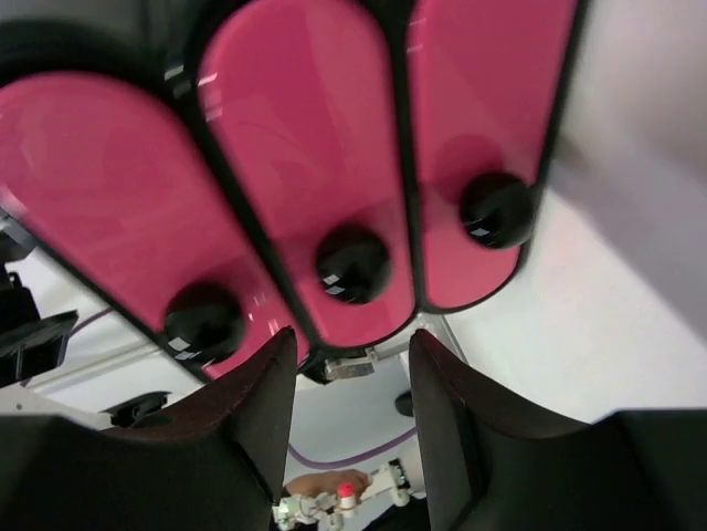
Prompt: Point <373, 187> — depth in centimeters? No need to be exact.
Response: 15

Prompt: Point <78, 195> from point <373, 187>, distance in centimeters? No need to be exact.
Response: 9

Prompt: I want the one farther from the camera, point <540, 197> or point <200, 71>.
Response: point <540, 197>

